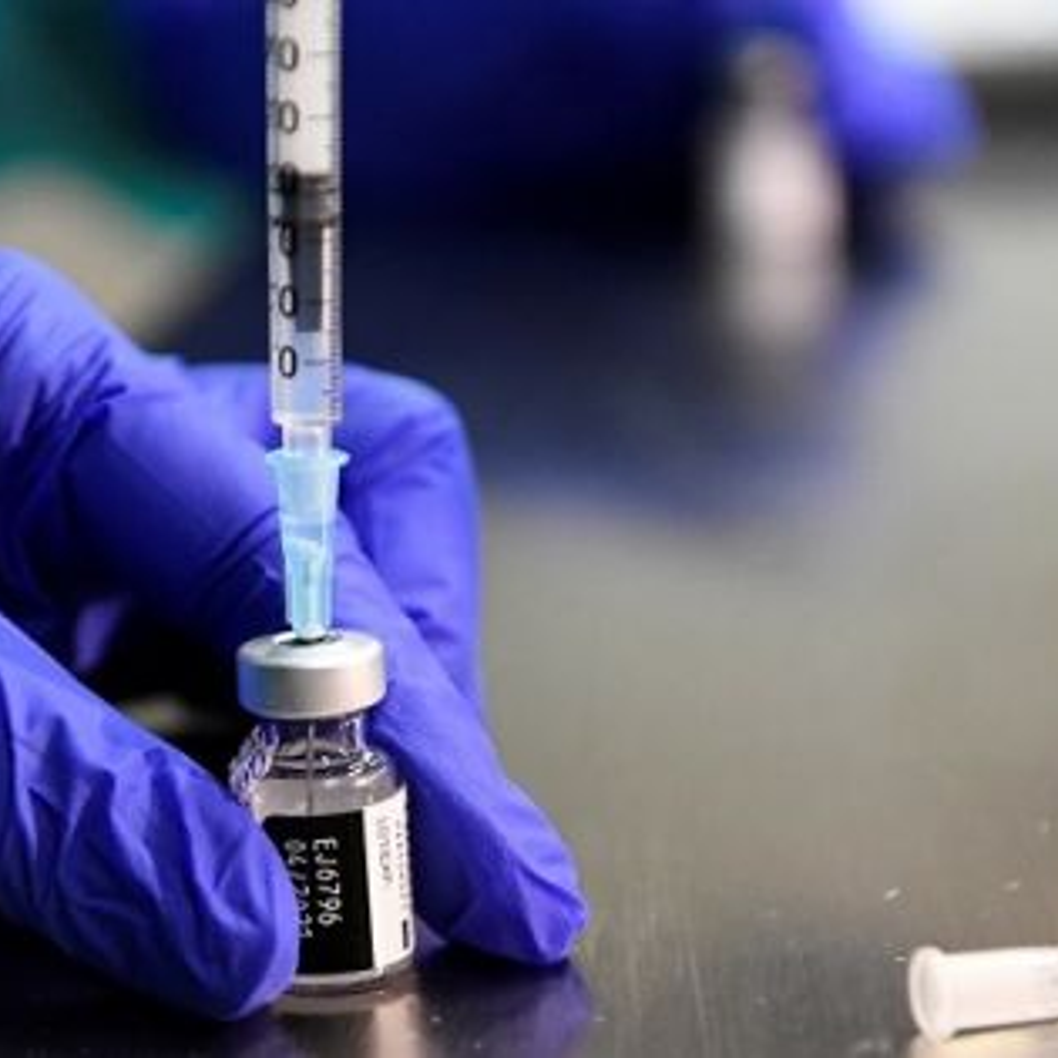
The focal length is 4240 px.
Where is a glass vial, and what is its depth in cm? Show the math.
Location: (330, 804)
Endpoints: (297, 639), (364, 985)
Size in pixels = √((364 - 297)² + (985 - 639)²) = 352 px
True size ≈ 3.4 cm
Depth = focal length × true size / size in pixels = 4240 × 3.4 / 352 = 41.0 cm
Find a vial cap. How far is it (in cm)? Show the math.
Location: (310, 676)
Endpoints: (240, 680), (384, 670)
Size in pixels = √((384 - 240)² + (680 - 670)²) = 144 px
True size ≈ 1.4 cm
Depth = focal length × true size / size in pixels = 4240 × 1.4 / 144 = 41.2 cm
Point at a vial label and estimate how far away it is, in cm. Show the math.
Location: (350, 888)
Endpoints: (344, 814), (357, 972)
Size in pixels = √((357 - 344)² + (972 - 814)²) = 159 px
True size ≈ 1.5 cm
Depth = focal length × true size / size in pixels = 4240 × 1.5 / 159 = 40.0 cm
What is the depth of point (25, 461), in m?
0.451
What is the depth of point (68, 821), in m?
0.401
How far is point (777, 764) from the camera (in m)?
0.473
